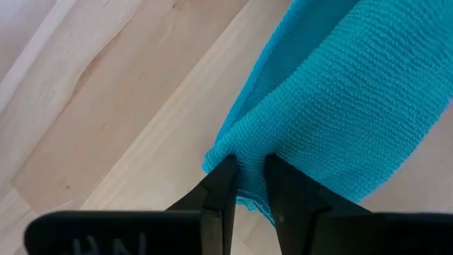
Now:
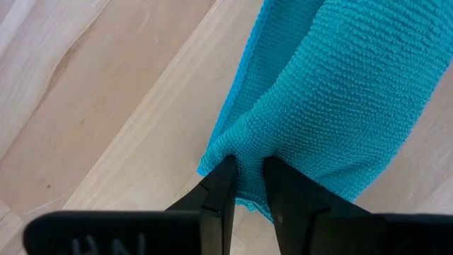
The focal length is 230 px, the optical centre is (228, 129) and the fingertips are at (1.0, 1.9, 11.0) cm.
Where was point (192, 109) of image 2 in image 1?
[208, 117]
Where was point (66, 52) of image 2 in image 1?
[92, 59]
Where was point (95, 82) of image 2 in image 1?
[118, 89]
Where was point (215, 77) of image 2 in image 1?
[232, 87]
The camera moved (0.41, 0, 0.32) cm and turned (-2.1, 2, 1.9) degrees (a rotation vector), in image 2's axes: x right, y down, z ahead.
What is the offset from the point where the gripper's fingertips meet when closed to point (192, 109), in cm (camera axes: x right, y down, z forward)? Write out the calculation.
Match in image 1: (208, 117)
Lens distortion: small
Corrected for the turn = (208, 117) rotated by (2.1, -2, -1.9) degrees = (199, 109)
Shift in x = 199 - 192 = 7 px, too small to triangulate
Depth by eye ~ 11.8 cm
Right of the camera = (x - centre x) * depth / focal length = (192 - 228) * 11.8 / 230 = -1.8 cm
Down from the camera = (y - centre y) * depth / focal length = (109 - 129) * 11.8 / 230 = -1.0 cm
Offset = (right, down, depth) - fingertips = (-1.8, -1.0, 11.8) - (1.0, 1.9, 11.0) = (-2.8, -2.9, 0.8) cm
Would the fingertips close on that exact spot? no
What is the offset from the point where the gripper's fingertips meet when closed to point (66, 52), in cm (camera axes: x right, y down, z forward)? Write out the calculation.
Match in image 1: (92, 59)
Lens distortion: small
Corrected for the turn = (92, 59) rotated by (2.1, -2, -1.9) degrees = (77, 53)
Shift in x = 77 - 66 = 11 px
Pixels from centre = 77 - 228 = -151 px
Depth = (focal length * move right - pixels from centre * move ahead) / shift = (230 * 0.41 - (-151) * 0.32) / 11 = (94.3 - (-48.32)) / 11 = 142.62 / 11 = 13.0 cm
Right of the camera ~ -9.3 cm
Down from the camera ~ -4.4 cm
Offset = (right, down, depth) - fingertips = (-9.3, -4.4, 13.0) - (1.0, 1.9, 11.0) = (-10.3, -6.3, 2.0) cm
Would the fingertips close on that exact spot? no
